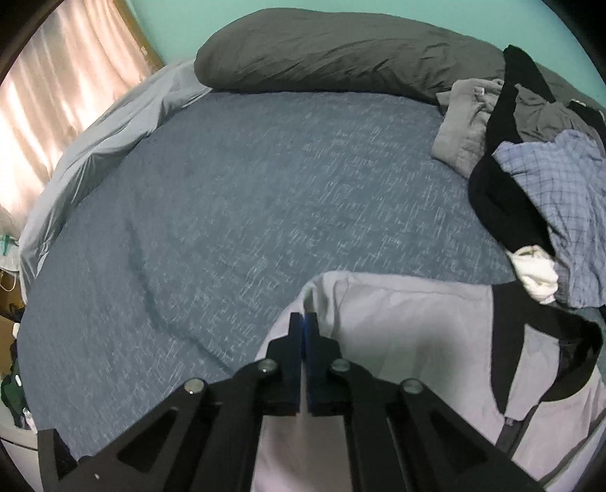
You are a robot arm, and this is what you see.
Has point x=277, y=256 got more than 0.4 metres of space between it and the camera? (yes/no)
No
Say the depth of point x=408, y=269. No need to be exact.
0.21 metres
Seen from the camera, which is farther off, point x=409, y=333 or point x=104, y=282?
Point x=104, y=282
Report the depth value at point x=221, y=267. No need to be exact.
0.25 metres
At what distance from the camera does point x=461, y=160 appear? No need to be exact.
0.24 metres
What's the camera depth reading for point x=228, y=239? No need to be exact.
0.27 metres
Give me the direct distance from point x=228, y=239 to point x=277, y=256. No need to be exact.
0.07 metres
